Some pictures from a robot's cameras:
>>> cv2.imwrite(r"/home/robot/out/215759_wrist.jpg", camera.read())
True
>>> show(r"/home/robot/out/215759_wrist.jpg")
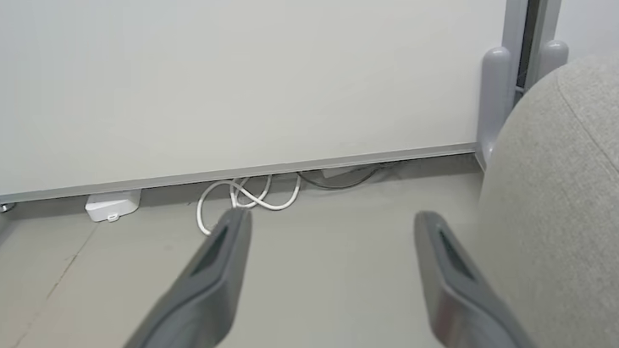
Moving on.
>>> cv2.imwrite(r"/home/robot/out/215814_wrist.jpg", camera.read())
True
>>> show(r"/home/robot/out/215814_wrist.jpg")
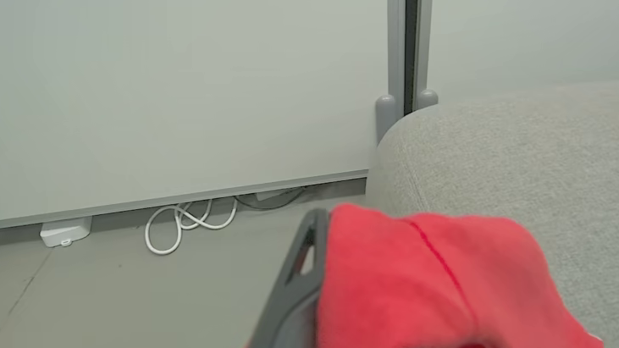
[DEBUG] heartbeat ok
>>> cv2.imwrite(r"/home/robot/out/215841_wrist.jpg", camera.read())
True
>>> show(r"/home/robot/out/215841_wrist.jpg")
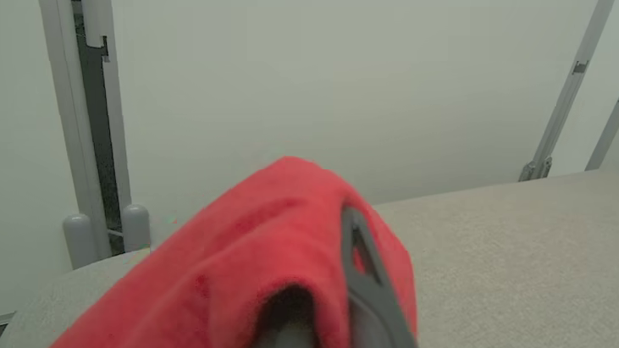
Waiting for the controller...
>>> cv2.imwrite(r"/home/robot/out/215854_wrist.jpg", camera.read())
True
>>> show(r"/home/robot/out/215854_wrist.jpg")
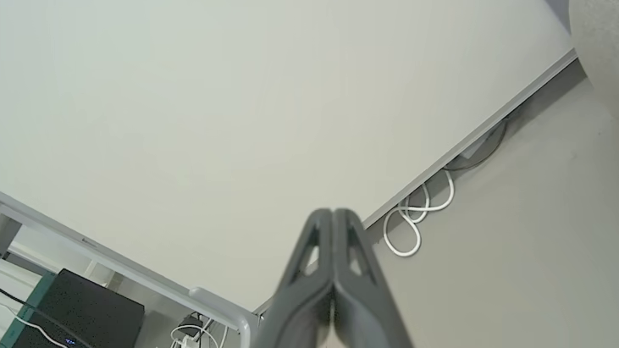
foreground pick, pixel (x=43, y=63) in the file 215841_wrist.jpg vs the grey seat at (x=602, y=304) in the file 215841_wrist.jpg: The grey seat at (x=602, y=304) in the file 215841_wrist.jpg
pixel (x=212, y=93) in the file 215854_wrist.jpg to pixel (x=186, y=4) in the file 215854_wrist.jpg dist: 145 mm
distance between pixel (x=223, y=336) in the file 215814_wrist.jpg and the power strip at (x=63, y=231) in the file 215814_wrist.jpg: 484 mm
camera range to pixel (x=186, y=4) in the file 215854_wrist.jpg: 658 mm
